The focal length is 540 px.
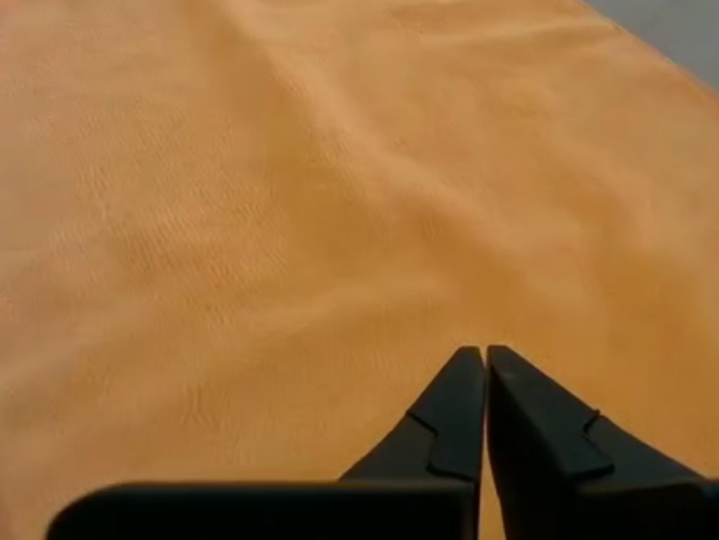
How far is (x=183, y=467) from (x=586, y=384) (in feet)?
0.399

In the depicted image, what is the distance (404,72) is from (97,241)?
0.142 metres

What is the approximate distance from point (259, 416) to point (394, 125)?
0.127 meters

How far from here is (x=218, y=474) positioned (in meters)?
0.155

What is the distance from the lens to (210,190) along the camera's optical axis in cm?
21.1

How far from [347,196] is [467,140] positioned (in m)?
0.055

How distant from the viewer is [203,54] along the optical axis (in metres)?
0.254

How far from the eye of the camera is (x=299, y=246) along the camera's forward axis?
19.4cm

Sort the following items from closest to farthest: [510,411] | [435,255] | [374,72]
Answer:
[510,411] → [435,255] → [374,72]

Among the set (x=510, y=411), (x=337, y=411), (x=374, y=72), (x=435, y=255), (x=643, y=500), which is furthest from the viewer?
(x=374, y=72)

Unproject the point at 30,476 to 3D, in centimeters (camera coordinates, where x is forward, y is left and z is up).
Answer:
(15.9, 9.1, -5.7)

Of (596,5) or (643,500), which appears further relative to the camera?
(596,5)

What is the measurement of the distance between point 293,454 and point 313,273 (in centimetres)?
6.1

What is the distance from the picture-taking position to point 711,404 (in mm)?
153

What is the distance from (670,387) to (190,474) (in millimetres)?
145

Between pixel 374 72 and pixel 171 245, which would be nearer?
pixel 171 245

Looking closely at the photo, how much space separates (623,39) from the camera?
0.806 ft

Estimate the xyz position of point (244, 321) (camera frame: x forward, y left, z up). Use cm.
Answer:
(18.0, 3.6, -1.7)

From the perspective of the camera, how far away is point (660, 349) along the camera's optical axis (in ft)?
0.536

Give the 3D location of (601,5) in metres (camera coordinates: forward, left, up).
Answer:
(0.260, -0.122, 0.133)

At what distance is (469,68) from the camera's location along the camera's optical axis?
0.240m

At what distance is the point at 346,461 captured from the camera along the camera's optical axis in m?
0.154

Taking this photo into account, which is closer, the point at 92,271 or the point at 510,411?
the point at 510,411
